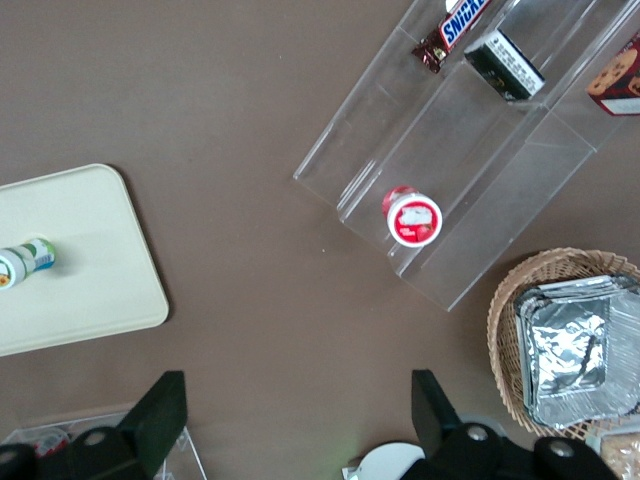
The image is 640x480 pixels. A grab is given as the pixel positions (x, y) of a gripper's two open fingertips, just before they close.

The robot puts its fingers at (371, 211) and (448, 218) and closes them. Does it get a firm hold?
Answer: Yes

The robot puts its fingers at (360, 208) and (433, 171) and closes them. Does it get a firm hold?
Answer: No

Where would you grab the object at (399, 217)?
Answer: [[383, 236], [436, 192]]

